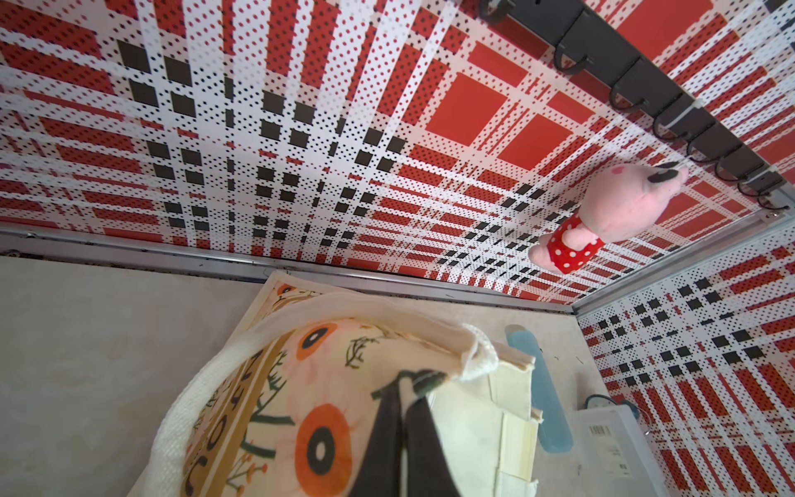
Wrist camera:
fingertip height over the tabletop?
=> About 14.3 inches
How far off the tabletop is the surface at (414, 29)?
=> About 15.0 inches
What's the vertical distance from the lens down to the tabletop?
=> About 18.0 inches
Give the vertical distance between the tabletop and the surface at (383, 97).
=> About 12.4 inches
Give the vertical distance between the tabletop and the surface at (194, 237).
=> About 0.0 inches
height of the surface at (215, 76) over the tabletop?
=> About 10.8 inches
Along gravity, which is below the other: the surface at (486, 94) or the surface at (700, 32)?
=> The surface at (486, 94)
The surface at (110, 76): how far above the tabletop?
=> About 9.4 inches
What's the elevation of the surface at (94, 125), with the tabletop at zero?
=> About 7.0 inches
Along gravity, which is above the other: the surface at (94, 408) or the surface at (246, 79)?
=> The surface at (246, 79)
